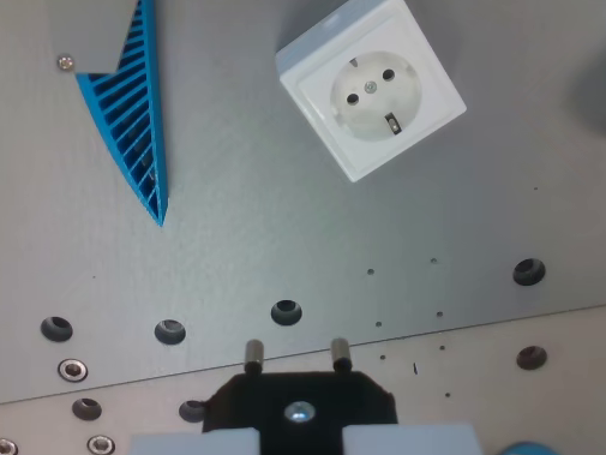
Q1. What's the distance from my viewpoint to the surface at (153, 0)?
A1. Approx. 34.3 centimetres.

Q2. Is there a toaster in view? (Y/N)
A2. N.

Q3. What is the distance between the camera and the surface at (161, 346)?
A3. Approx. 42.7 centimetres.

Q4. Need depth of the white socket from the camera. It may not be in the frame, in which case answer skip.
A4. Approx. 33.3 centimetres.

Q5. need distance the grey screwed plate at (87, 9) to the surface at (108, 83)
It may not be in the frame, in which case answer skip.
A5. Approx. 3.5 centimetres.

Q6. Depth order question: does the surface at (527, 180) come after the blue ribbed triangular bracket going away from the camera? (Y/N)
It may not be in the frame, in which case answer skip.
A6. Y.

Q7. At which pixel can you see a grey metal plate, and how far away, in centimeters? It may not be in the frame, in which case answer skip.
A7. (257, 231), 39.8 centimetres

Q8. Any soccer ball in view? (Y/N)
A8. N.

